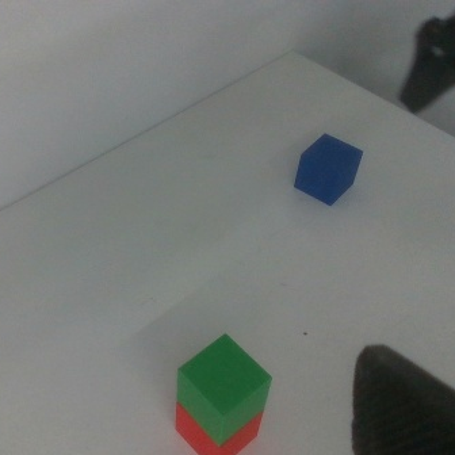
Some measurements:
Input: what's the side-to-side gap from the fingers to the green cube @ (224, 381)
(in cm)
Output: 4.6 right
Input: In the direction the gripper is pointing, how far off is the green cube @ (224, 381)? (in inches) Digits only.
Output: 10.6
